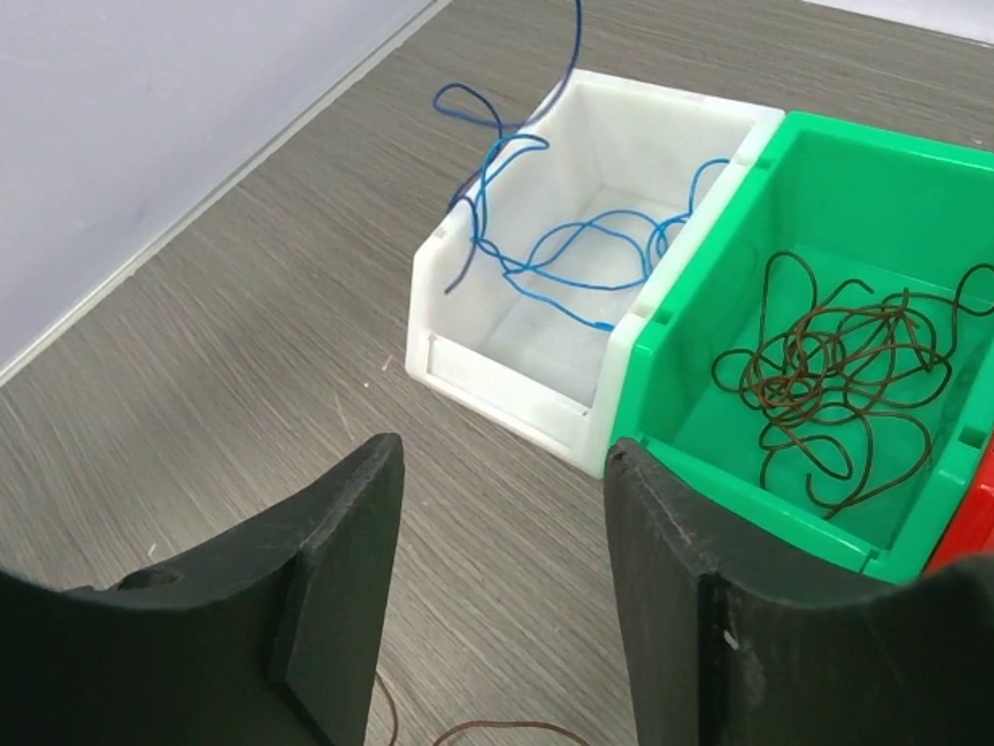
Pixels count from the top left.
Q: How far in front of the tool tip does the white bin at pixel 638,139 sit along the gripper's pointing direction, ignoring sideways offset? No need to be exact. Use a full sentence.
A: Ignoring sideways offset, the white bin at pixel 638,139 is ahead of the fingertips along the approach axis by 25 centimetres.
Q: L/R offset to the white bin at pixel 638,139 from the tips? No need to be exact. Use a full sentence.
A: Measured left/right from the fingertips, the white bin at pixel 638,139 sits 7 centimetres to the right.
